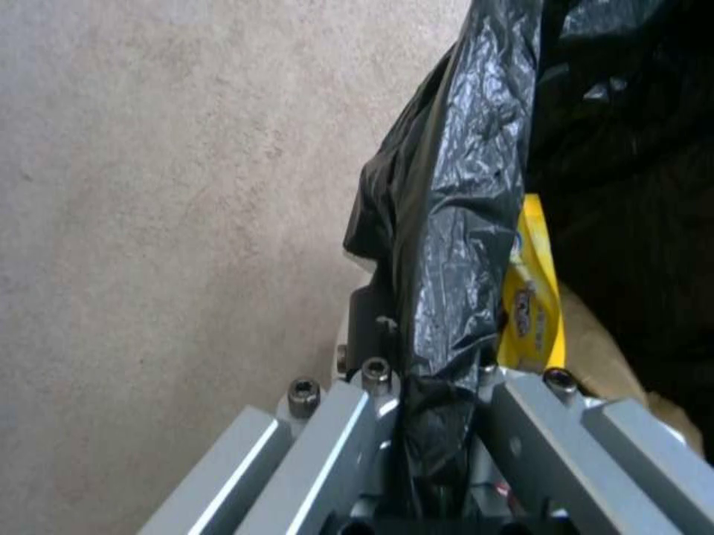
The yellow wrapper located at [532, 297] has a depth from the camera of 208 mm.
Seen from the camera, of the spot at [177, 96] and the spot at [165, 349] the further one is the spot at [177, 96].
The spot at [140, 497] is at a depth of 321 mm.
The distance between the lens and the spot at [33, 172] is 346 mm.
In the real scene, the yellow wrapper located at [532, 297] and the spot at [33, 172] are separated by 440 mm, point to point.
